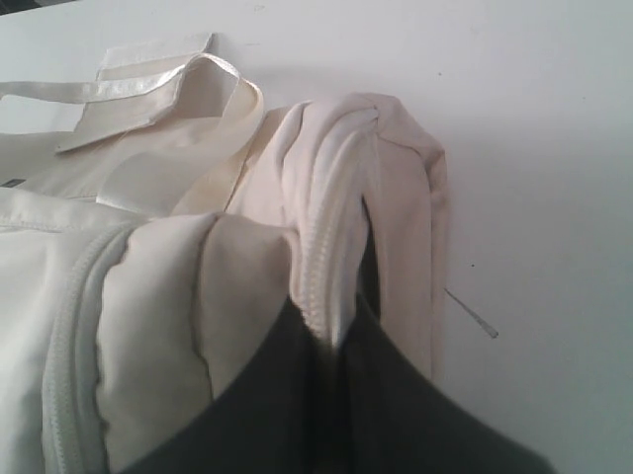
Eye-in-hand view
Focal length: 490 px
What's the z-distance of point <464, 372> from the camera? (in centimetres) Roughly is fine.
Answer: 27 centimetres.
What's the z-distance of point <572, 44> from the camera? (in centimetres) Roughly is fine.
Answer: 32 centimetres.
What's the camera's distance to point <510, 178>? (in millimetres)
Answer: 298 millimetres.
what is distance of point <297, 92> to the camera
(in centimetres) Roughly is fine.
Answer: 38 centimetres.
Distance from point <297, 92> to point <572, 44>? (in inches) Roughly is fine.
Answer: 7 inches.
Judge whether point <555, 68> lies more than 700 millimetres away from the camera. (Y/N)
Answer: N.
